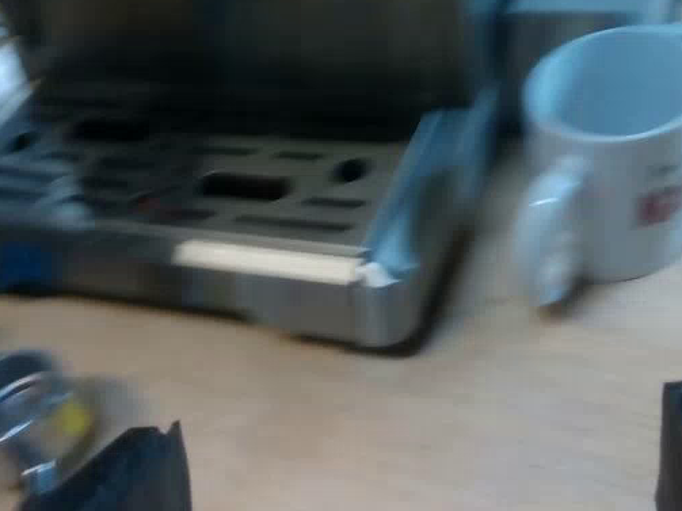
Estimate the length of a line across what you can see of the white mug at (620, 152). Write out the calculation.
Physical span: about 12.2 cm
Endpoints: (614, 279), (626, 27)
Apparent span = sqrt((626 - 614)^2 + (279 - 27)^2) = 252 px
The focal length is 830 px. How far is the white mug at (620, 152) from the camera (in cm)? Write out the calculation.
Depth = focal length * physical span / apparent span = 830 * 12.2 / 252 = 40.2 cm
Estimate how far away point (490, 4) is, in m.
0.450
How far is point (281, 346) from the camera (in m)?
0.437
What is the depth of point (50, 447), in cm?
39.5
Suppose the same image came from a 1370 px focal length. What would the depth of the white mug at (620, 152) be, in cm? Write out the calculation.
Depth = focal length * physical span / apparent span = 1370 * 12.2 / 252 = 66.3 cm
